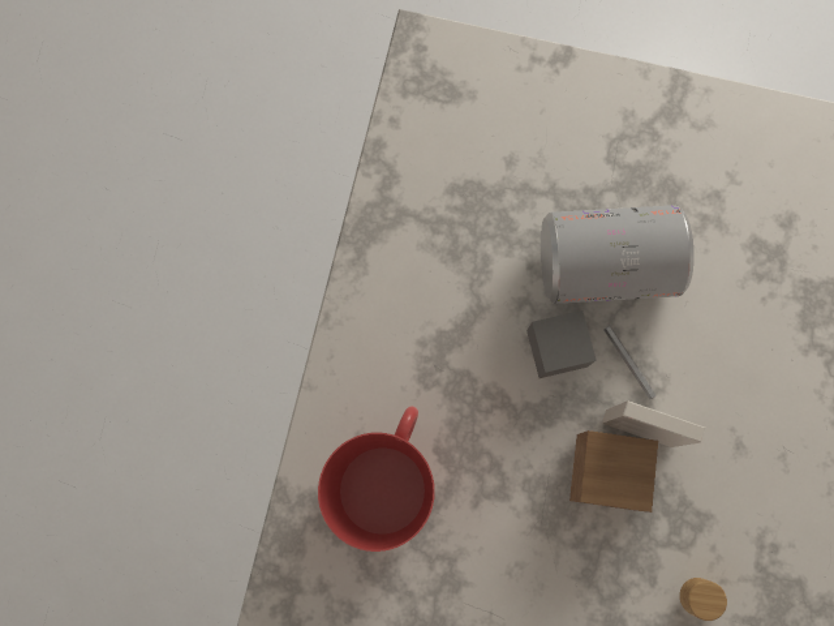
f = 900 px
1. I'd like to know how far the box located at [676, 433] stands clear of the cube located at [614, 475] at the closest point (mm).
5 millimeters
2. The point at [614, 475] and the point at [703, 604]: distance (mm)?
122 millimeters
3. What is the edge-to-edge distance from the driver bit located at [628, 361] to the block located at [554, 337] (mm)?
21 millimeters
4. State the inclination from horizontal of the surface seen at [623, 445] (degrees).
0°
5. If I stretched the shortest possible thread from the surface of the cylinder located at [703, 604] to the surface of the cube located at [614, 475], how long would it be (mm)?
67 millimeters
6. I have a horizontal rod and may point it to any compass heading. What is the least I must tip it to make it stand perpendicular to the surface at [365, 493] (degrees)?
90°
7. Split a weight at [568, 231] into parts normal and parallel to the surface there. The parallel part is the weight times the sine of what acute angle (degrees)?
19°
